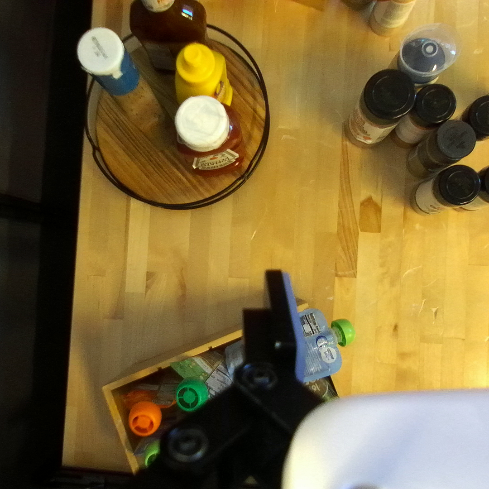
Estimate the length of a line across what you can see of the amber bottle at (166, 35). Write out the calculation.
Real size ≈ 8.0 cm
Opposite edges: (134, 35), (206, 35)
Apparent size = 206 - 134 = 72 px
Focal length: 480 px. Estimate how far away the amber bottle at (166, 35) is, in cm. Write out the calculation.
Distance = focal length × real size / apparent size = 480 × 8.0 / 72 = 53.3 cm
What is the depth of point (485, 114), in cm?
51.4
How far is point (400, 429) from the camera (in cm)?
7.4
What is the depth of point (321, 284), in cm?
63.1
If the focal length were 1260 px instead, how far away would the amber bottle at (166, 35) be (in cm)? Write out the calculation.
Distance = focal length × real size / apparent size = 1260 × 8.0 / 72 = 140.0 cm
